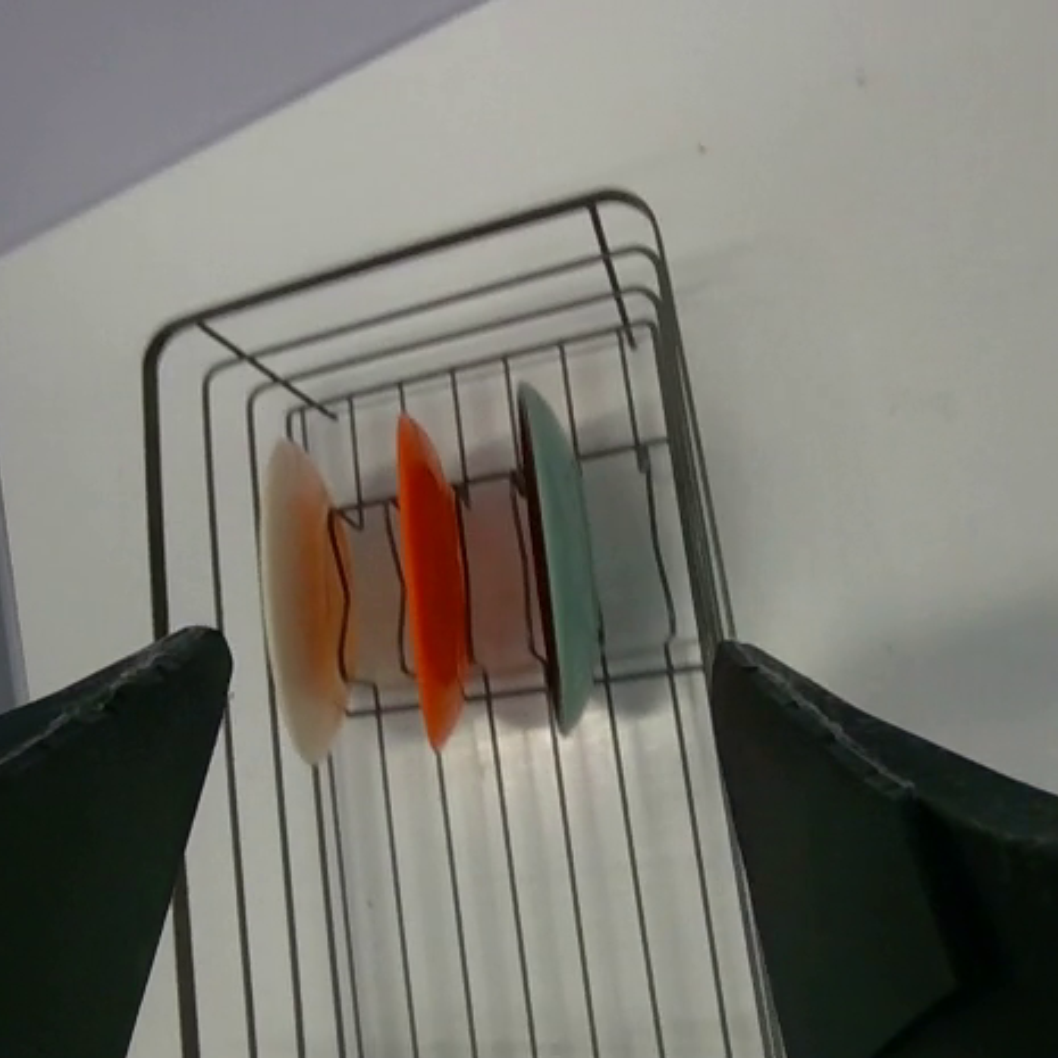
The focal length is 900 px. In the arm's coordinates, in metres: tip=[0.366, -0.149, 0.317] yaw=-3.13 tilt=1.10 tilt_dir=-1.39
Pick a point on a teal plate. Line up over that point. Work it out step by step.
Teal plate: at (549, 465)
Spot straight below the gripper: (686, 702)
Error right in the picture ≈ -0.036 m
Error up in the picture ≈ 0.086 m
Picture right, in the arm's axes = (cos(yaw), sin(yaw)) = (cos(-3.13), sin(-3.13)) = (-1.000, -0.012)
Picture up, in the arm's axes = (-sin(yaw), cos(yaw)) = (0.012, -1.000)
Move = error right × picture right + error up × picture up = -0.036 × (-1.000, -0.012) + 0.086 × (0.012, -1.000) = (0.037, -0.086) m
New position = tip + move = (0.366, -0.149) + (0.037, -0.086) = (0.403, -0.235) m
Length of the move = √(0.037² + (-0.086)²) = 0.094 m
Already lined up (within 0.02 m)? 0.094 ≥ 0.02, so no
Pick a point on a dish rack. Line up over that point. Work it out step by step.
Dish rack: at (508, 908)
Spot straight below the gripper: (686, 702)
Error right in the picture ≈ -0.090 m
Error up in the picture ≈ -0.102 m
Picture right, in the arm's axes = (cos(yaw), sin(yaw)) = (cos(-3.13), sin(-3.13)) = (-1.000, -0.012)
Picture up, in the arm's axes = (-sin(yaw), cos(yaw)) = (0.012, -1.000)
Move = error right × picture right + error up × picture up = -0.090 × (-1.000, -0.012) + (-0.102) × (0.012, -1.000) = (0.089, 0.103) m
New position = tip + move = (0.366, -0.149) + (0.089, 0.103) = (0.455, -0.046) m
Length of the move = √(0.089² + 0.103²) = 0.136 m
Already lined up (within 0.02 m)? 0.136 ≥ 0.02, so no
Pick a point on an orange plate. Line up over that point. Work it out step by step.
Orange plate: at (426, 499)
Spot straight below the gripper: (686, 702)
Error right in the picture ≈ -0.083 m
Error up in the picture ≈ 0.074 m
Picture right, in the arm's axes = (cos(yaw), sin(yaw)) = (cos(-3.13), sin(-3.13)) = (-1.000, -0.012)
Picture up, in the arm's axes = (-sin(yaw), cos(yaw)) = (0.012, -1.000)
Move = error right × picture right + error up × picture up = -0.083 × (-1.000, -0.012) + 0.074 × (0.012, -1.000) = (0.084, -0.073) m
New position = tip + move = (0.366, -0.149) + (0.084, -0.073) = (0.450, -0.222) m
Length of the move = √(0.084² + (-0.073)²) = 0.111 m
Already lined up (within 0.02 m)? 0.111 ≥ 0.02, so no
